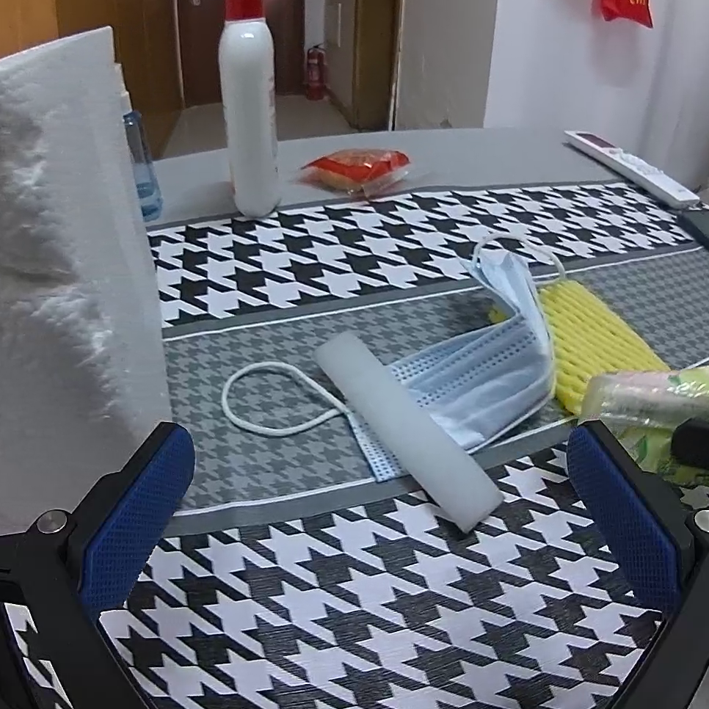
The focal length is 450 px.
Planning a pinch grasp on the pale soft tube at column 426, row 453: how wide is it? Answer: Approximately 2.2 cm.
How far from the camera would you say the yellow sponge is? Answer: Approximately 22.0 cm.
